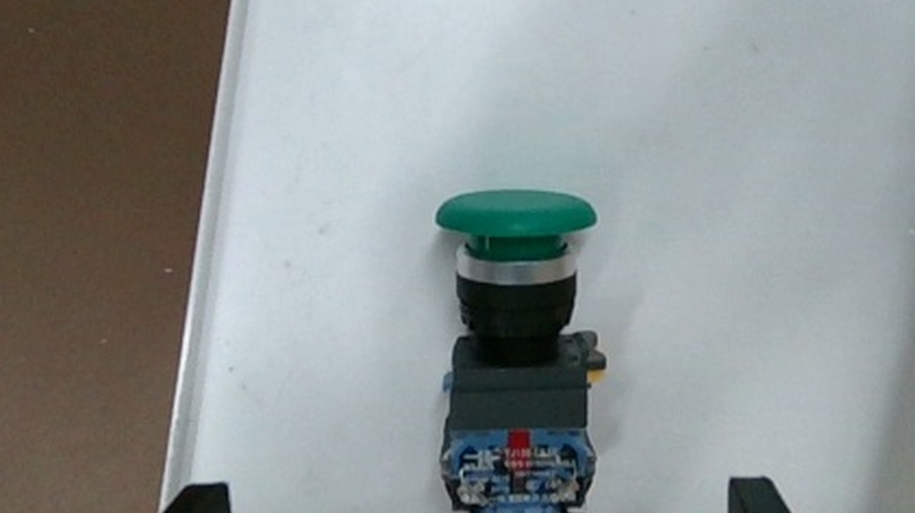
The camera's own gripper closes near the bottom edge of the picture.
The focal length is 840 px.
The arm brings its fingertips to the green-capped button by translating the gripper 0.5 centimeters right, 4.8 centimeters up and 3.5 centimeters forward.
